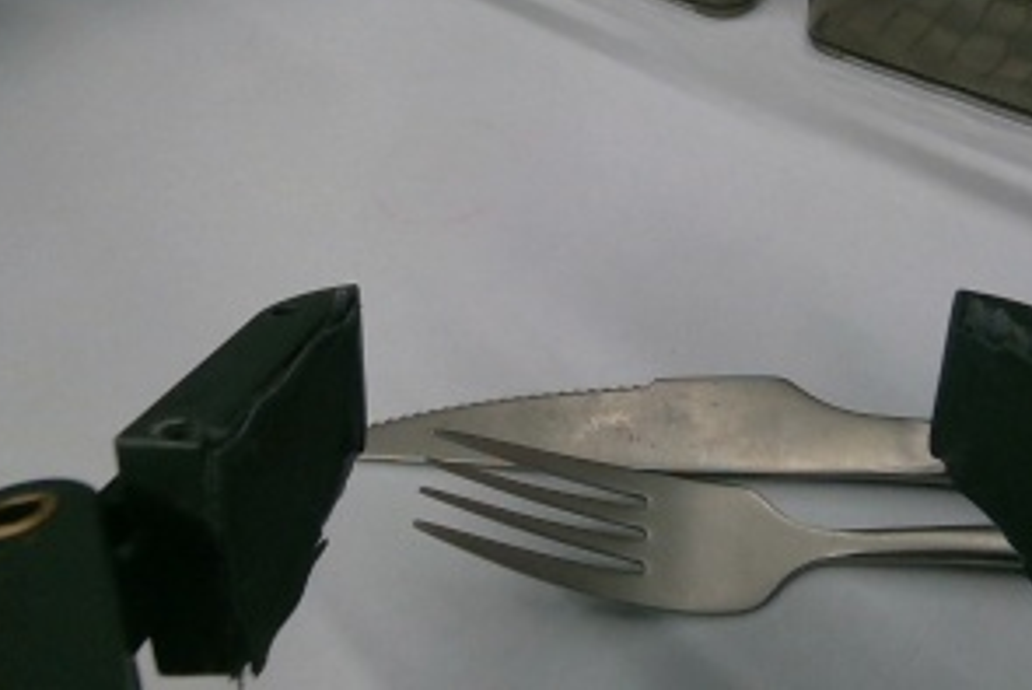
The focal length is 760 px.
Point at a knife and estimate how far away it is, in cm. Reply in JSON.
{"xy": [746, 425], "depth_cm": 14.3}
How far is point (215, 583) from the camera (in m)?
0.06
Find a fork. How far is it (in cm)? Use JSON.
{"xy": [704, 548], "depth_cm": 13.0}
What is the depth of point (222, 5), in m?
0.28
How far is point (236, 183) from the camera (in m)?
0.21
